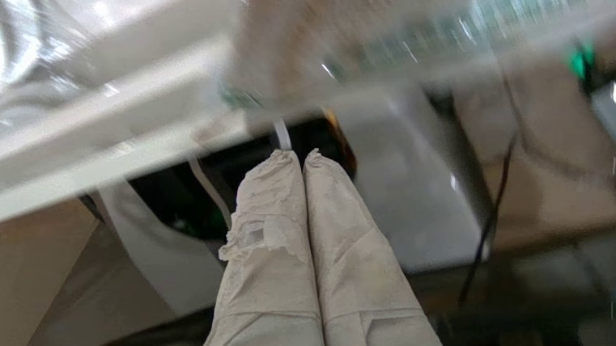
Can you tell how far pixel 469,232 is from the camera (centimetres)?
70.4cm
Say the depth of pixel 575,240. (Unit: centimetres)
99.5cm
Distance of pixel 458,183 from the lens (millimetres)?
680mm
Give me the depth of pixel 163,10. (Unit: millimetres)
446mm
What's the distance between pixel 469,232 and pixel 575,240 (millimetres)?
402mm
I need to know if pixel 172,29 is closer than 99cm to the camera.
Yes
